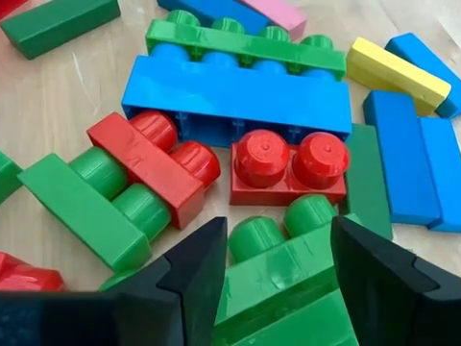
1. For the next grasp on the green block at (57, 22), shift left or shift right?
Left
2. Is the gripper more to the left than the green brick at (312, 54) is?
Yes
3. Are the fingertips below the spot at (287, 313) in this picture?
No
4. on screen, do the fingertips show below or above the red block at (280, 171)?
Below
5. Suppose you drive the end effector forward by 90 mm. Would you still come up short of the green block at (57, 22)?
Yes
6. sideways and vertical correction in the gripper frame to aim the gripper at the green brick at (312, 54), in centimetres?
2.9 cm right, then 5.8 cm up
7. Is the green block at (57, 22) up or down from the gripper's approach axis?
Up
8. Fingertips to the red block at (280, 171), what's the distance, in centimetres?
About 5.1 cm
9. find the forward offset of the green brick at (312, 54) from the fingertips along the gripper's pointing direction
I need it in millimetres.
About 118 mm
